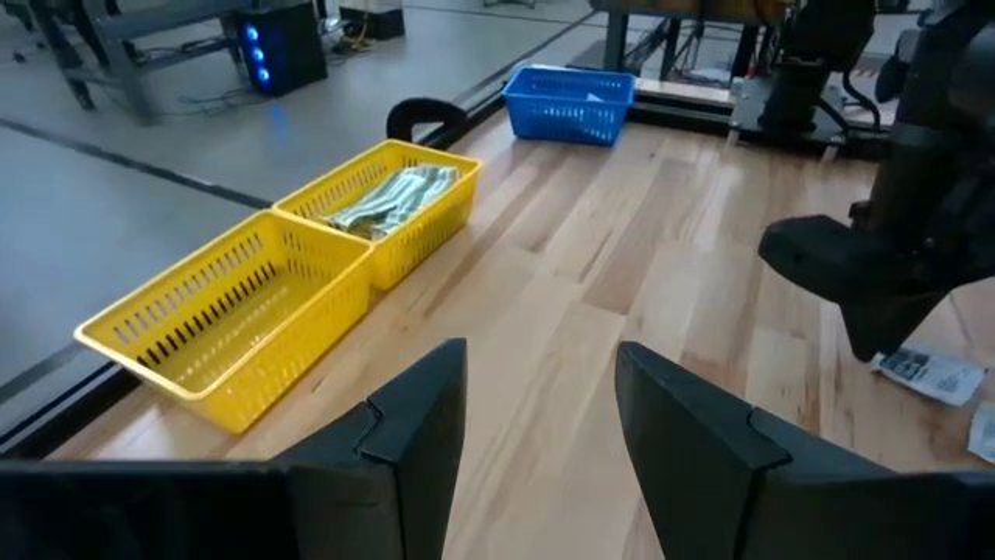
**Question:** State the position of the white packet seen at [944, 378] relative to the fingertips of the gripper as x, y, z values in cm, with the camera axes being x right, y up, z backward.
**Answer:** (28.5, -4.3, -22.2)

